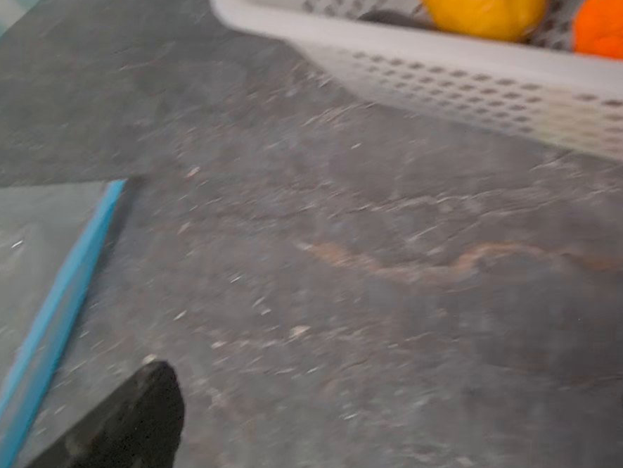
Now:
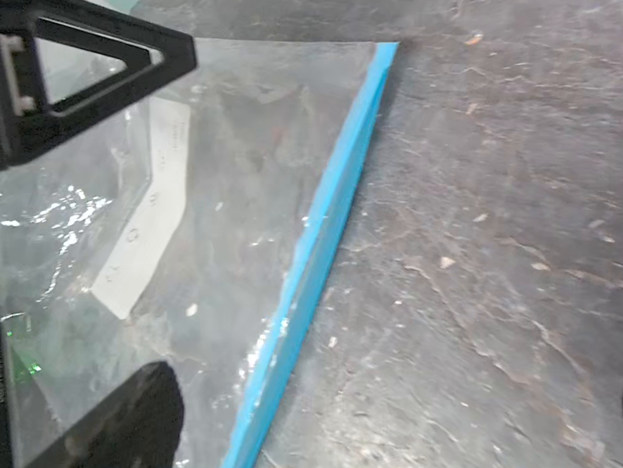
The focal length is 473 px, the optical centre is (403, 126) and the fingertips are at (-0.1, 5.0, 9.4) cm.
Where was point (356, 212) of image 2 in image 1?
[76, 334]
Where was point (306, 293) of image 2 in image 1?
[16, 422]
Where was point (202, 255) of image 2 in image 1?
out of view
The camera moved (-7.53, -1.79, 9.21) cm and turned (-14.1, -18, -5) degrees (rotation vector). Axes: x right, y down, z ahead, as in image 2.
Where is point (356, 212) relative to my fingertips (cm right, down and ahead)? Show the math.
In image 1: (76, 334)
Lens distortion: small
Without the rotation = (76, 334) rotated by (14.1, 18, 5) degrees = (265, 170)
Parallax in x = 265 − 356 = -91 px
Pixels from centre = 265 − 403 = -138 px
Depth = (focal length × move right − pixels from centre × move ahead) / parallax = (473 × (-7.53) − (-138) × 9.21) / (-91) = (-3561.69 − (-1270.98)) / (-91) = -2290.71 / (-91) = 25.2 cm
Right of the camera ≈ -2.5 cm
Down from the camera ≈ 4.3 cm
Offset = (right, down, depth) − fingertips = (-2.5, 4.3, 25.2) − (-0.1, 5.0, 9.4) = (-2.4, -0.7, 15.8) cm
Between the fingers? no
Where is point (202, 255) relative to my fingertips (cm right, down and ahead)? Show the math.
In image 1: out of view, so can't triangulate
Estimated depth ≈ 29.7 cm
Right of the camera ≈ -12.6 cm
Down from the camera ≈ 7.6 cm
Offset = (right, down, depth) − fingertips = (-12.6, 7.6, 29.7) − (-0.1, 5.0, 9.4) = (-12.5, 2.6, 20.3) cm
Between the fingers? no
